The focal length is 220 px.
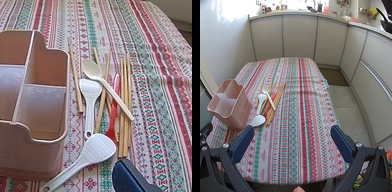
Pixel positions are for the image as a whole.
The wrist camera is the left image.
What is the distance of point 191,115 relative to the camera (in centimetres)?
41.8

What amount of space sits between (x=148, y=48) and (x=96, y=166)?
35.0cm

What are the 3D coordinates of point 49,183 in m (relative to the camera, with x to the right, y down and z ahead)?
(-0.058, 0.120, 0.281)

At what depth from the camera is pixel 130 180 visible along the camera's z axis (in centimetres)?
9.4

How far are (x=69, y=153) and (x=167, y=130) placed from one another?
0.598 feet

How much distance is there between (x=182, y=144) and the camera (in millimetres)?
370

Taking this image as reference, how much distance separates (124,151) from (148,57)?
270mm

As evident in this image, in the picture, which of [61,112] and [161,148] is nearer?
[61,112]

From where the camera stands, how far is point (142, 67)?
49.4 cm

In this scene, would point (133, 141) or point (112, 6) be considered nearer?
point (133, 141)

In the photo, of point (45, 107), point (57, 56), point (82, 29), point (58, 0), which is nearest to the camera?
point (45, 107)

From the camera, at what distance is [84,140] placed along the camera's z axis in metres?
0.34

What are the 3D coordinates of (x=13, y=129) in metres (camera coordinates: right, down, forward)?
(-0.073, 0.030, 0.186)

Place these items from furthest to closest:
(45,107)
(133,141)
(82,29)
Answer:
1. (82,29)
2. (133,141)
3. (45,107)

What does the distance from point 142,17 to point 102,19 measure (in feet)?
0.46

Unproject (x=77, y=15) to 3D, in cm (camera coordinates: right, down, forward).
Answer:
(-4.5, -23.0, 61.2)

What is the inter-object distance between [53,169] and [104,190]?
0.08 m

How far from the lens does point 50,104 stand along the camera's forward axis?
272 mm

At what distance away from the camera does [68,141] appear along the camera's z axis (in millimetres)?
335

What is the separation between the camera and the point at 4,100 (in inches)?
10.01

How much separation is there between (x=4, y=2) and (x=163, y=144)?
2.045 ft

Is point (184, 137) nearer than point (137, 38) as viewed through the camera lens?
Yes

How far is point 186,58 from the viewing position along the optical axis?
0.54 m
